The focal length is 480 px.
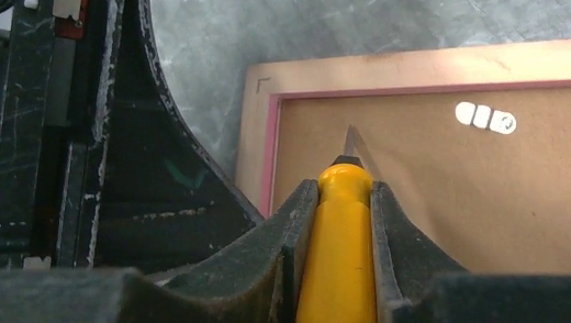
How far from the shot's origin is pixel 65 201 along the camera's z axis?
160mm

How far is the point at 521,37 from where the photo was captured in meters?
0.18

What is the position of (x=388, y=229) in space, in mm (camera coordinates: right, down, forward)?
(22, 14, 100)

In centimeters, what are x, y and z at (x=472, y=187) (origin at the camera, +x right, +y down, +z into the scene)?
(7.2, 1.0, 17.6)

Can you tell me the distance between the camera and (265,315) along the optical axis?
0.207 feet

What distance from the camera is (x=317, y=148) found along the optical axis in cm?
21.7

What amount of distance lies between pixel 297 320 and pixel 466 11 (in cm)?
16.2

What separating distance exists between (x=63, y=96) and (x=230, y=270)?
10.5 cm

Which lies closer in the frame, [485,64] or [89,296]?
[89,296]

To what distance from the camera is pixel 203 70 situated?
277 mm

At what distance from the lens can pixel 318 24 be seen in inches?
9.35

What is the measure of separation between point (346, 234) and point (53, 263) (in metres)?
0.10

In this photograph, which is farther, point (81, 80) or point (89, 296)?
point (81, 80)

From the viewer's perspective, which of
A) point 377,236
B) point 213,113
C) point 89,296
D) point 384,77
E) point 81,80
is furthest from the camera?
point 213,113

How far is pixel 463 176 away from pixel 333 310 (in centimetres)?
10.7

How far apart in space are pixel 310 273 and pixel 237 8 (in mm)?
203

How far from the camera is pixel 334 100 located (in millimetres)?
214

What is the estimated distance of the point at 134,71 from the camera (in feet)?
0.55

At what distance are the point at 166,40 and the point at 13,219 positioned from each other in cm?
17.2

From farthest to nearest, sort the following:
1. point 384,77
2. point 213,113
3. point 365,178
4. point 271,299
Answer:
point 213,113, point 384,77, point 365,178, point 271,299

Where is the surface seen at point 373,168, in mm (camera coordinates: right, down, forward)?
(38, 3, 200)

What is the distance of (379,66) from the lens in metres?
0.19

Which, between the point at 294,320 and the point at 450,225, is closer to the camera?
the point at 294,320
